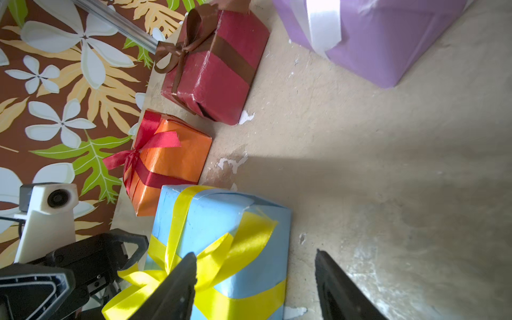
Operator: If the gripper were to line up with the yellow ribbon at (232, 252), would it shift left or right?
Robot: The yellow ribbon at (232, 252)? left.
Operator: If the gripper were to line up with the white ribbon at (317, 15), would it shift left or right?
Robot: The white ribbon at (317, 15)? right.
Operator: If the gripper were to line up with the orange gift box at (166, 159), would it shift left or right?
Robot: The orange gift box at (166, 159)? left.
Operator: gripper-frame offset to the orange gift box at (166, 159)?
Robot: Move 12.8 centimetres to the left, 2.6 centimetres down and 16.6 centimetres forward.
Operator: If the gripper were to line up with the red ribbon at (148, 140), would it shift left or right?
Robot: The red ribbon at (148, 140)? left.
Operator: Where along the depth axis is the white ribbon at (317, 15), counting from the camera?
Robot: About 11.7 centimetres from the camera.
